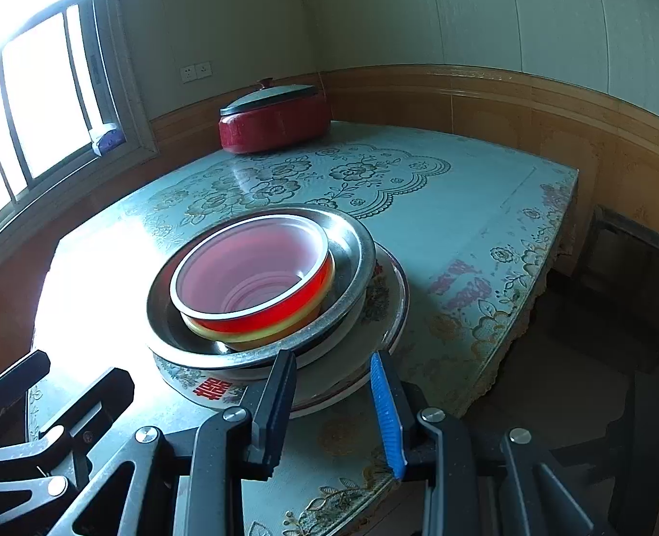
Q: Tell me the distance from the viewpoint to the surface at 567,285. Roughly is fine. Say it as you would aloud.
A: One hundred fifteen centimetres.
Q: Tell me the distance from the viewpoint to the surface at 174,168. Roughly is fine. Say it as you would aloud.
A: One hundred thirty-three centimetres.
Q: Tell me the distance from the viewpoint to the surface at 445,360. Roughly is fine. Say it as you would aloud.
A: Twenty centimetres.
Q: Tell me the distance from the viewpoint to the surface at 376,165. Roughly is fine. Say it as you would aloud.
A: Fifty-three centimetres.
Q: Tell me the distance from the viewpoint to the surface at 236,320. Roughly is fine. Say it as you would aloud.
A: Sixteen centimetres.
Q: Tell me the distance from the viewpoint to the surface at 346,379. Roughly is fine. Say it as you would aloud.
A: Sixteen centimetres.
